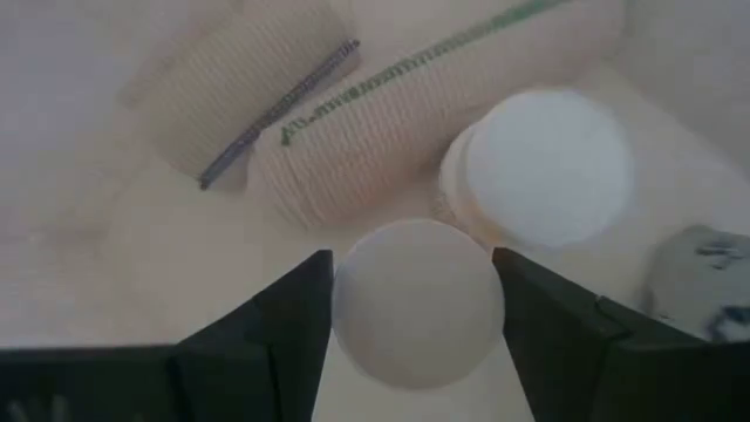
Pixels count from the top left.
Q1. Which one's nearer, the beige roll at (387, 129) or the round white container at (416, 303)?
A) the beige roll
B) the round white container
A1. B

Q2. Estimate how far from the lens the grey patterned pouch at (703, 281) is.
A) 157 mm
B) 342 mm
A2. A

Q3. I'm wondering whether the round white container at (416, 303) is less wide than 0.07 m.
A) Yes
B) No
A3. A

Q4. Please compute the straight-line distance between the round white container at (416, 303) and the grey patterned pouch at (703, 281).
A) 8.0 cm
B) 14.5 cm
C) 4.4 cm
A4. B

